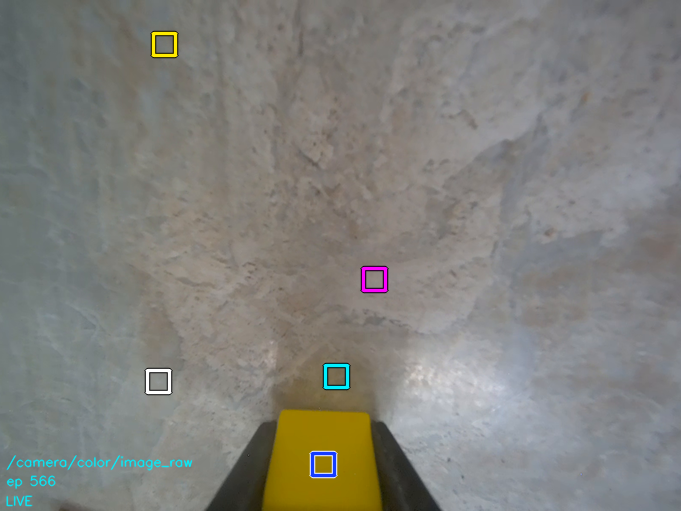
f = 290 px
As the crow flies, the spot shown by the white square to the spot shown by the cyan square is 62 mm.
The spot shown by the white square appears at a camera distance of 94 mm.
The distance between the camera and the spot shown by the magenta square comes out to 82 mm.
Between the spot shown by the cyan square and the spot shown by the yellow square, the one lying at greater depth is the spot shown by the cyan square.
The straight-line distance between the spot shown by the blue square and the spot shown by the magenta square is 49 mm.
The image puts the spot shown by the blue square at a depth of 74 mm.
